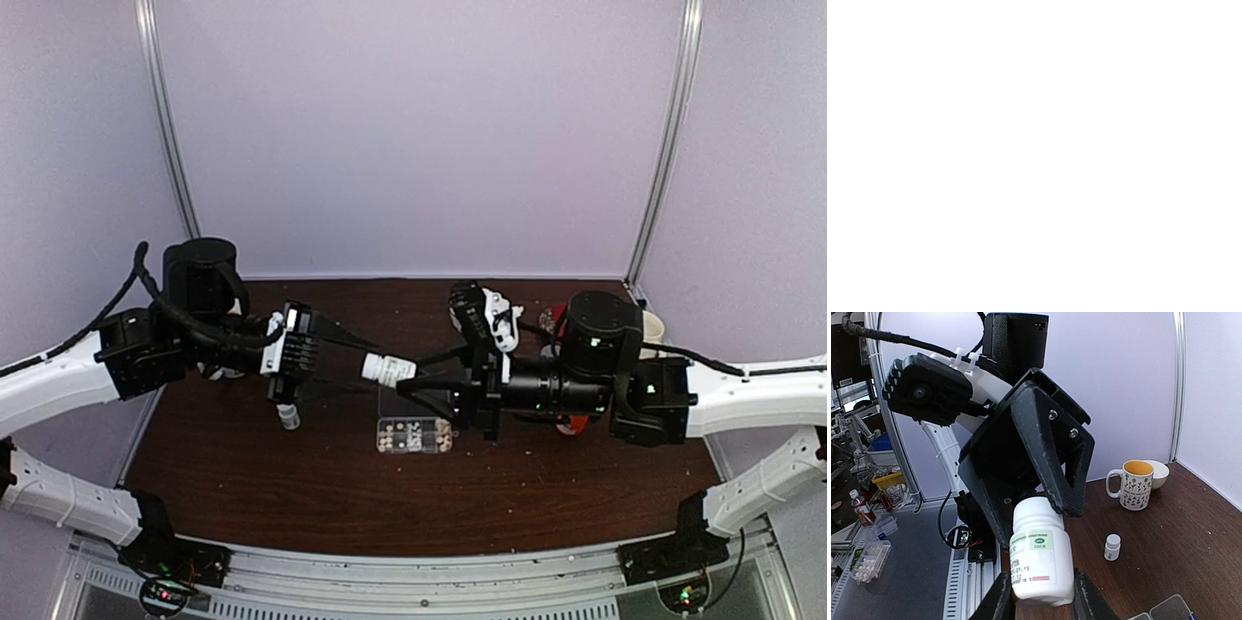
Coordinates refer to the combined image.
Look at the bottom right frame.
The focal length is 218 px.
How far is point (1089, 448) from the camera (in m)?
0.15
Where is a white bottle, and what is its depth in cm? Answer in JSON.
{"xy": [1039, 558], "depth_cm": 8.1}
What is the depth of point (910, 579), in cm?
41.2
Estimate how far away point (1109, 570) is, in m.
0.41
